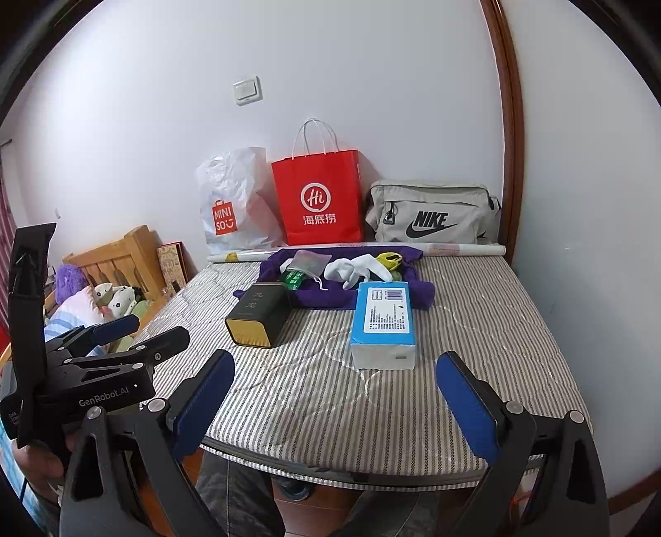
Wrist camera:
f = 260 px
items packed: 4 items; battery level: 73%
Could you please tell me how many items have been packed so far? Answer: So far, 4 items have been packed.
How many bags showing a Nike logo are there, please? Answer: There is one bag showing a Nike logo.
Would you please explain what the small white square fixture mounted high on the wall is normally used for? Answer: It is normally used for switching lights on and off.
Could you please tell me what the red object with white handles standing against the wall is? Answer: A red shopping bag.
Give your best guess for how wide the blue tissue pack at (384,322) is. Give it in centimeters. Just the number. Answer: 9.0
